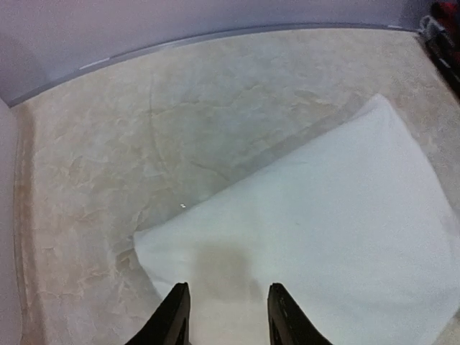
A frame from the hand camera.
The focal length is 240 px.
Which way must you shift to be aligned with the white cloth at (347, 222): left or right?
Right.
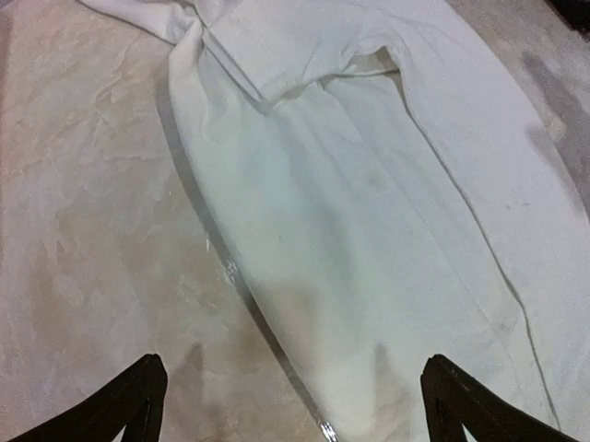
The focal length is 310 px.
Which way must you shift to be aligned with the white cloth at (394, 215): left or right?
Right.
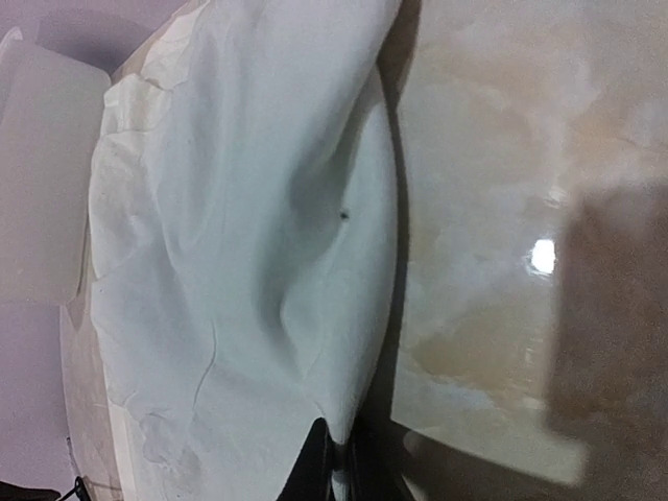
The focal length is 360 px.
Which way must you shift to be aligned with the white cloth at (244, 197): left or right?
Left.
